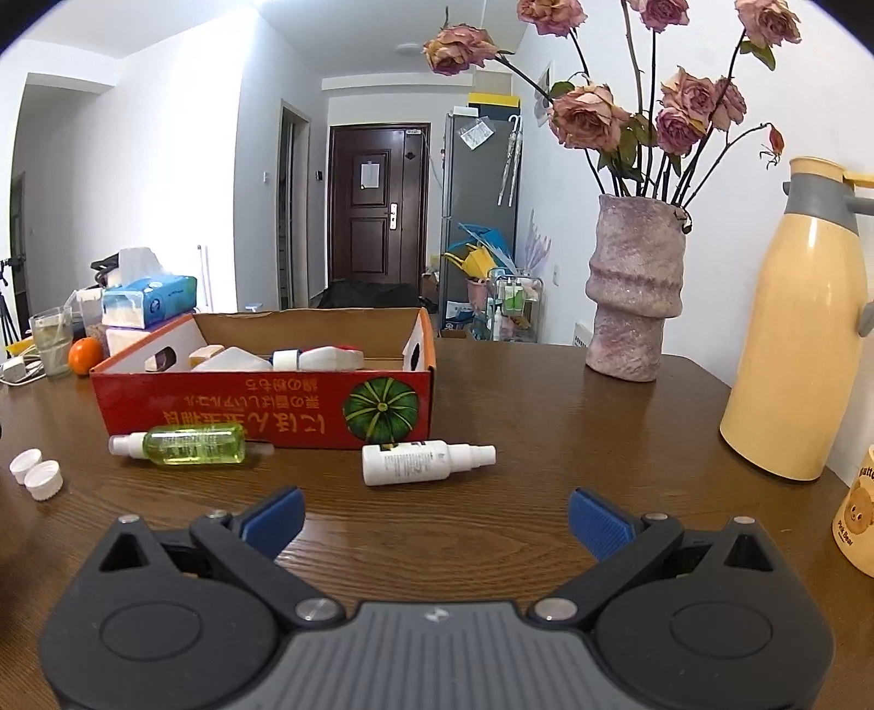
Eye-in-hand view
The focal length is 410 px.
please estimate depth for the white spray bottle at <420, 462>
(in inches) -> 11 inches
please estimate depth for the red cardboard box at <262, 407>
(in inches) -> 12 inches
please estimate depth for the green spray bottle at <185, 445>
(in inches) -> 11 inches
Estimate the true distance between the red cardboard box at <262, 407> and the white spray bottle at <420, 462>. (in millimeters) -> 136 millimeters
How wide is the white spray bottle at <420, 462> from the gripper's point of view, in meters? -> 0.03 meters
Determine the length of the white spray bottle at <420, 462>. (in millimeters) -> 99 millimeters
